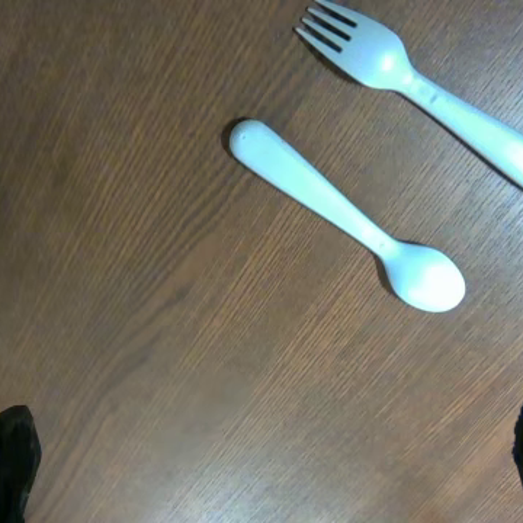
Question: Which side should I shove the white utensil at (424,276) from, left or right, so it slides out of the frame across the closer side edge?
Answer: left

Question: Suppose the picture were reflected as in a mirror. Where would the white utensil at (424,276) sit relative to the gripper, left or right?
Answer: left

